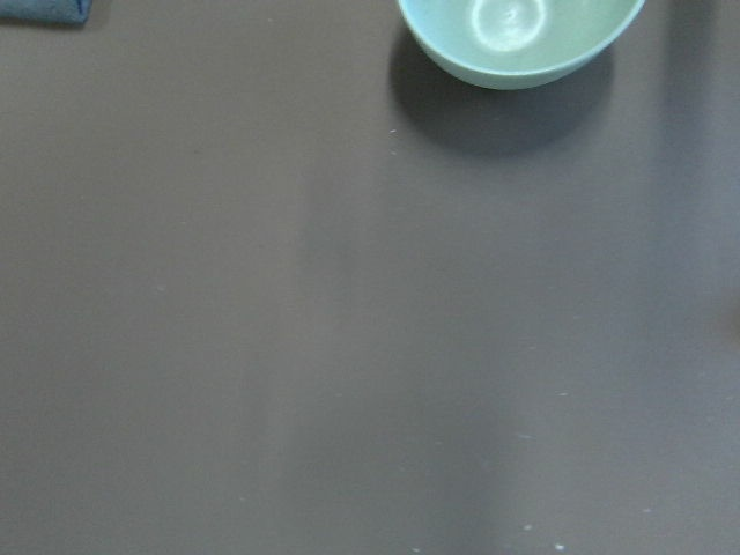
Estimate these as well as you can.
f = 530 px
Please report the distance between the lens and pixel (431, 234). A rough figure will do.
32 centimeters

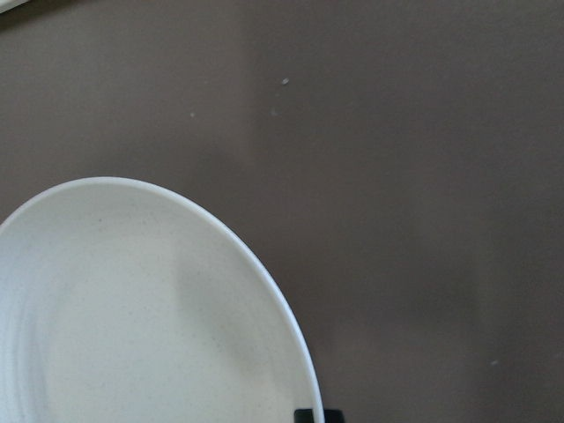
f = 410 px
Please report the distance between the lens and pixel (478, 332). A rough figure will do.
18 centimeters

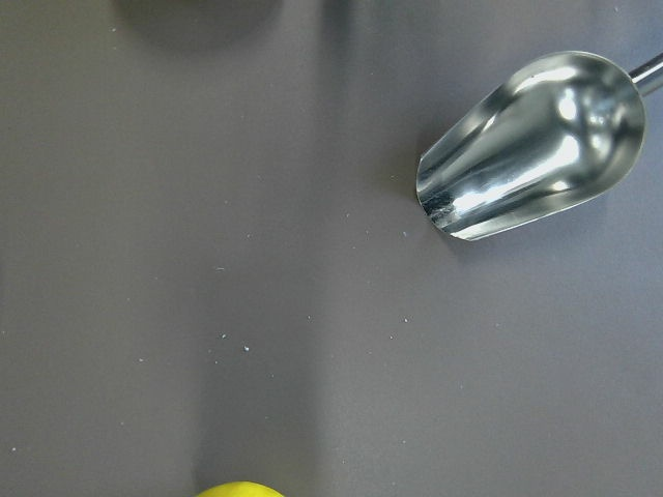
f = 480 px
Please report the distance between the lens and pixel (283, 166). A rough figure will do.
35 centimeters

